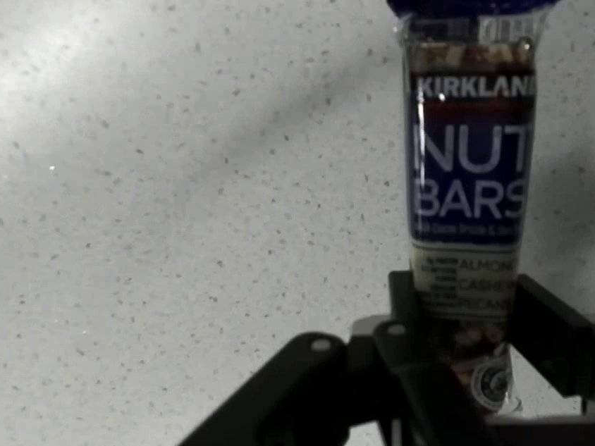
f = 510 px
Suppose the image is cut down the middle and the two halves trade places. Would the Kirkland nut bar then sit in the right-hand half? no
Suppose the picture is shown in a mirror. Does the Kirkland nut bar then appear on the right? no
